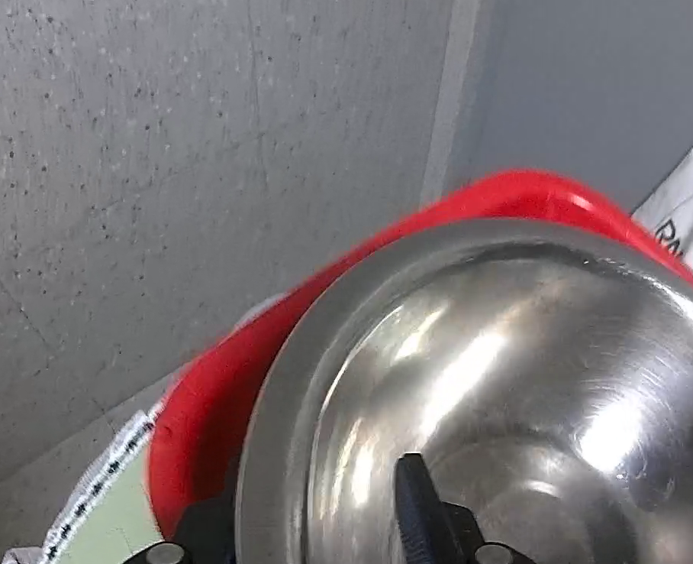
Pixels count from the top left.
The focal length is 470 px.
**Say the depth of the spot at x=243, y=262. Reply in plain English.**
From where the picture was taken, the spot at x=243, y=262 is about 1.037 m away.

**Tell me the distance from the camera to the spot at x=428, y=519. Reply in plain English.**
The distance between the lens and the spot at x=428, y=519 is 0.086 m.

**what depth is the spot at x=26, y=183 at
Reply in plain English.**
In camera coordinates, the spot at x=26, y=183 has a depth of 0.558 m.

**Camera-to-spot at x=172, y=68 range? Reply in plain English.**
In this image, the depth of the spot at x=172, y=68 is roughly 0.618 m.

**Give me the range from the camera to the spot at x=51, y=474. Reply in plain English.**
Measured from the camera, the spot at x=51, y=474 is 0.898 m away.

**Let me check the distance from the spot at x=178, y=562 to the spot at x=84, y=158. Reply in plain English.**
The distance from the spot at x=178, y=562 to the spot at x=84, y=158 is 0.693 m.

